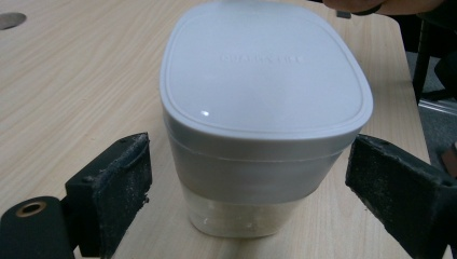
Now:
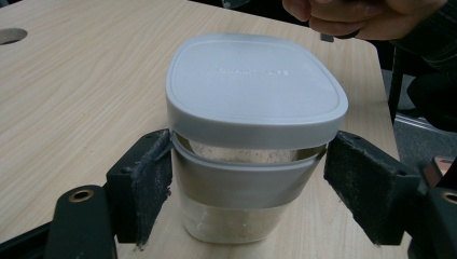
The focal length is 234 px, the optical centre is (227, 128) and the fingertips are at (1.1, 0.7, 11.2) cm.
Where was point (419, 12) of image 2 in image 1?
out of view
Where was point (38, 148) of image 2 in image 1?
[38, 136]
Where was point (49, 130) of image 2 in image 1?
[48, 117]
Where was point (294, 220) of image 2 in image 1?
[309, 212]
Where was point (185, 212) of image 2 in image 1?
[189, 205]
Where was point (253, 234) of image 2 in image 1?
[264, 229]
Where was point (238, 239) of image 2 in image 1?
[248, 233]
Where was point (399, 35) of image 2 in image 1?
[427, 7]
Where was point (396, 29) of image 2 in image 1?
[423, 2]
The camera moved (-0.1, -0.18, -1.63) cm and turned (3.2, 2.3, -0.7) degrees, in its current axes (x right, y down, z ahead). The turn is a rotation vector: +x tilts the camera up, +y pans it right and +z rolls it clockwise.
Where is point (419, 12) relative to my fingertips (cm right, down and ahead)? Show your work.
In image 1: out of view, so can't triangulate
Estimated depth ≈ 17.8 cm
Right of the camera ≈ 14.8 cm
Down from the camera ≈ -8.9 cm
Offset = (right, down, depth) − fingertips = (14.8, -8.9, 17.8) − (1.1, 0.7, 11.2) = (13.7, -9.6, 6.6) cm
Is that point where the fingertips would close? no
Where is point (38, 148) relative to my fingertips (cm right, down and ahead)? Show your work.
In image 1: (38, 136)
Lens distortion: small
With the camera's turn undone = (38, 136) rotated by (-3.2, -2.3, 0.7) degrees = (21, 147)
Parallax in x = 21 − 38 = -17 px
Pixels from centre = 21 − 227 = -206 px
Depth = (focal length × move right − pixels from centre × move ahead) ÷ parallax = (234 × (-0.1) − (-206) × (-1.63)) ÷ (-17) = (-23.4 − 335.78) ÷ (-17) = -359.18 ÷ (-17) = 21.1 cm
Right of the camera ≈ -17.3 cm
Down from the camera ≈ 1.8 cm
Offset = (right, down, depth) − fingertips = (-17.3, 1.8, 21.1) − (1.1, 0.7, 11.2) = (-18.4, 1.1, 9.9) cm
Is that point where the fingertips would close? no
